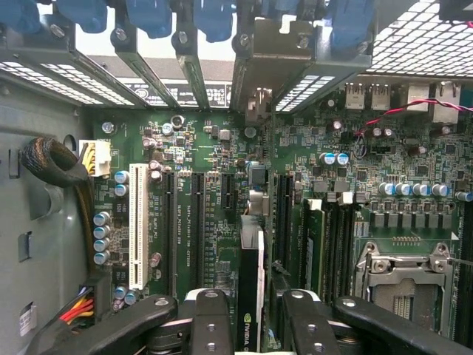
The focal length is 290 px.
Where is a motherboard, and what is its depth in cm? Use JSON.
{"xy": [332, 205], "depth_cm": 20.3}
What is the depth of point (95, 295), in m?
0.188
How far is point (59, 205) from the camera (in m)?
0.169
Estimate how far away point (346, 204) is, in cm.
19.9
